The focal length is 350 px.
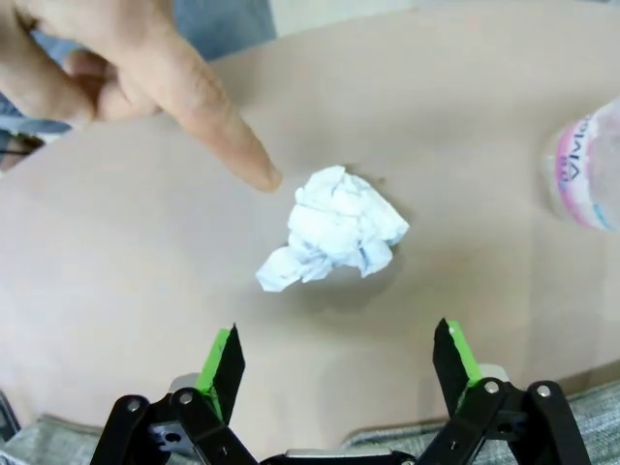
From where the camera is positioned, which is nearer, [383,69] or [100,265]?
[383,69]

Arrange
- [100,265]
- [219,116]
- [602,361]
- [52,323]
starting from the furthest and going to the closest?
[52,323] > [100,265] > [602,361] > [219,116]

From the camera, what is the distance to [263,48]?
0.610 feet

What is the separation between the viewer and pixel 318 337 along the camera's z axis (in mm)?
202

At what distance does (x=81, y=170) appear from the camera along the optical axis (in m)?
0.228

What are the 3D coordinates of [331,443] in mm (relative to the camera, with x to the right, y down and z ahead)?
(16, 134, 210)

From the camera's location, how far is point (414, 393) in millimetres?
193

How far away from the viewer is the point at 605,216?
106 mm

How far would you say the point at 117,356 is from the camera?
0.243 metres

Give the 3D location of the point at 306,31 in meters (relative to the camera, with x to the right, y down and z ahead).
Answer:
(0.000, -0.120, 0.179)

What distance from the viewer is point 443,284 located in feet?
0.596

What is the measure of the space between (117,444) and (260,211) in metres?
0.146

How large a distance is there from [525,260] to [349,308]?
4.06 inches

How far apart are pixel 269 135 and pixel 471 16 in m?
0.136

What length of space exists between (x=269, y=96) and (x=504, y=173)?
0.135 meters

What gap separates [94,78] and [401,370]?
8.56 inches

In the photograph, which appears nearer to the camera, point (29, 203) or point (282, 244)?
point (282, 244)

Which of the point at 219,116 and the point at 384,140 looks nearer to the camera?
the point at 219,116

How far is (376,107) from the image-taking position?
0.581ft

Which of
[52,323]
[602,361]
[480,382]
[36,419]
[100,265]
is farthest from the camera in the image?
[36,419]

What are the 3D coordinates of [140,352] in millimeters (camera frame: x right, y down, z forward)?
(-123, 82, 236)

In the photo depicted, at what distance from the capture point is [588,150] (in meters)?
0.106

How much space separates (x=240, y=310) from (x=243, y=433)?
3.76 inches
